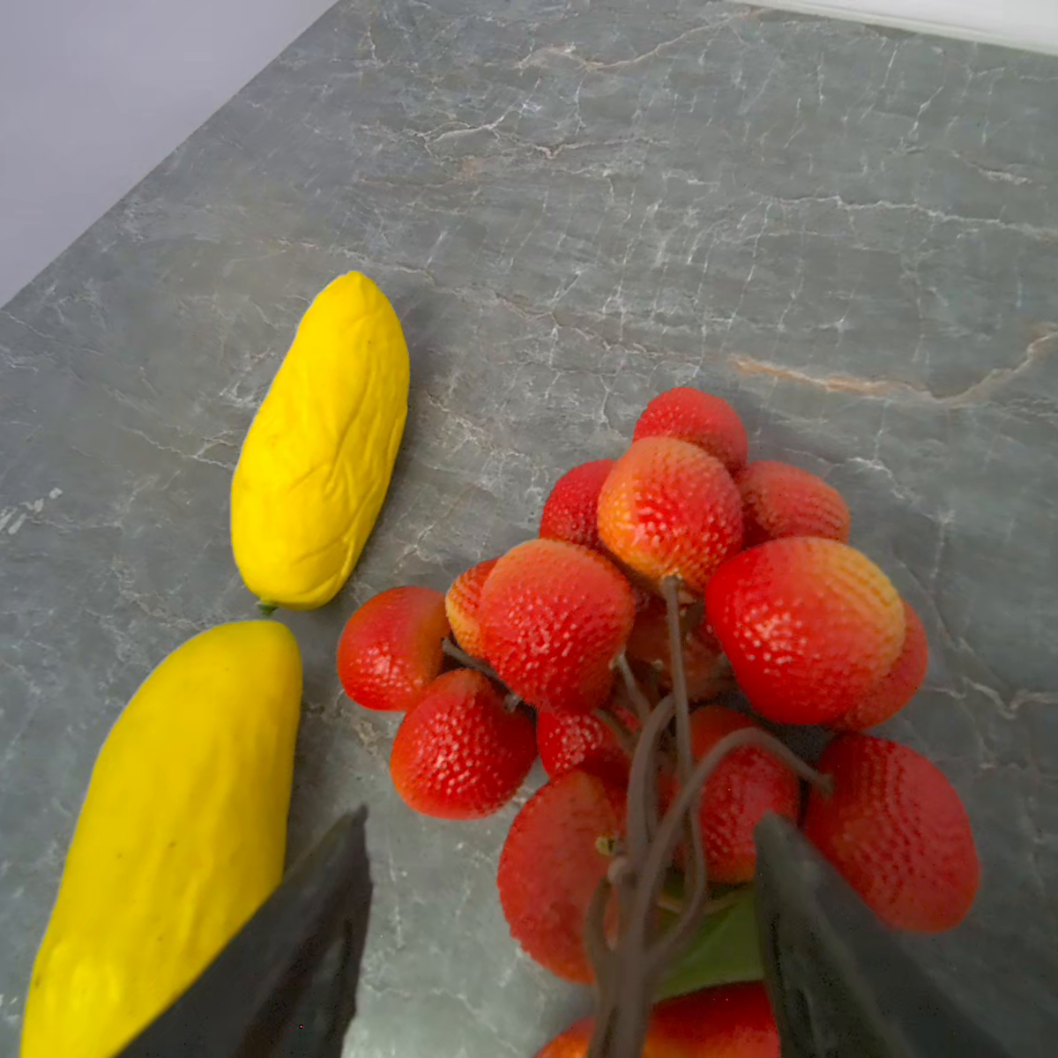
the smooth yellow fruit at 318,453 z-depth:
20.5 centimetres
the smooth yellow fruit at 318,453 estimated length:
11.9 centimetres
